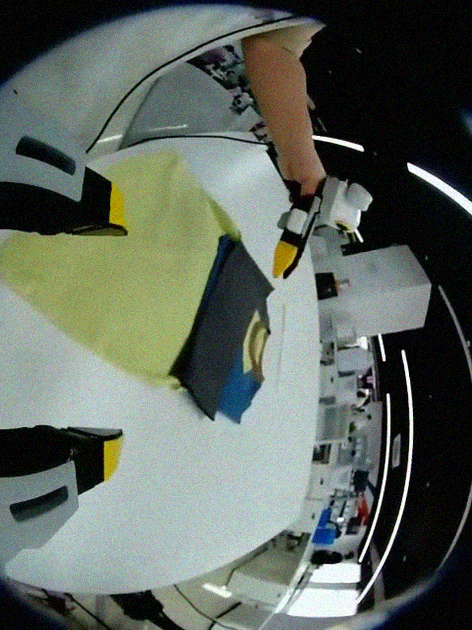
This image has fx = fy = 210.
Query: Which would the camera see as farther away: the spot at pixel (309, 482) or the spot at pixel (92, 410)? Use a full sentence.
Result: Given the spot at pixel (309, 482) and the spot at pixel (92, 410), the farther one from the lens is the spot at pixel (309, 482).
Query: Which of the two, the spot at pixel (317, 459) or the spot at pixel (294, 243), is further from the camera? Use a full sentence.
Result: From the camera's viewpoint, the farther of the spot at pixel (317, 459) and the spot at pixel (294, 243) is the spot at pixel (317, 459).
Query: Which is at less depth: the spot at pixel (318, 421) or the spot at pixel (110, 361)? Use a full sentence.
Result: The nearer to the camera, of the spot at pixel (318, 421) and the spot at pixel (110, 361), is the spot at pixel (110, 361).
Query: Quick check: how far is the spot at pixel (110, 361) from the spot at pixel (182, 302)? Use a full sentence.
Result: The estimated distance from the spot at pixel (182, 302) to the spot at pixel (110, 361) is 12.4 centimetres.
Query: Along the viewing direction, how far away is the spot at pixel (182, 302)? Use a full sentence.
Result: Relative to the camera, the spot at pixel (182, 302) sits at a depth of 26.5 centimetres.
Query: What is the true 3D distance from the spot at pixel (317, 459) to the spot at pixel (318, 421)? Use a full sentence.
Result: The 3D distance between the spot at pixel (317, 459) and the spot at pixel (318, 421) comes to 45.9 centimetres.
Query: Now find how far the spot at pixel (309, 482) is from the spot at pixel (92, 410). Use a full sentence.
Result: The Euclidean distance from the spot at pixel (92, 410) to the spot at pixel (309, 482) measures 231.6 centimetres.
